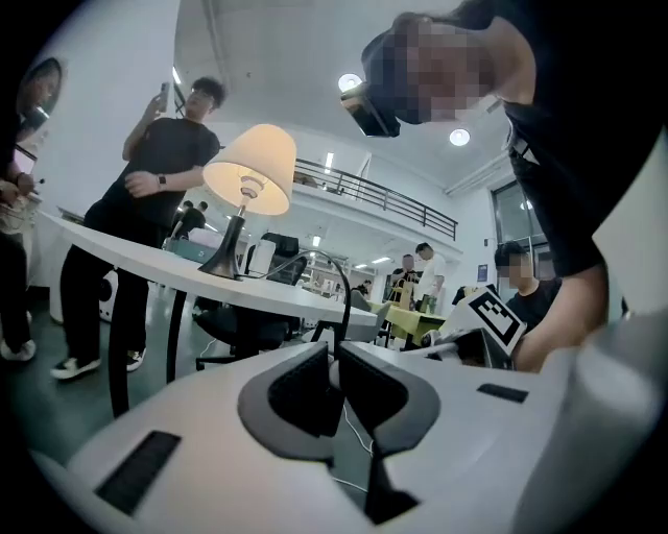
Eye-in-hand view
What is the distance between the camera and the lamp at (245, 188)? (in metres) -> Approximately 0.30 m.
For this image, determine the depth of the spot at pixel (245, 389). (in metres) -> Approximately 0.05 m.
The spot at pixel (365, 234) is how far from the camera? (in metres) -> Approximately 3.80 m.
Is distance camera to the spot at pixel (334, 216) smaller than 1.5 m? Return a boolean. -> False
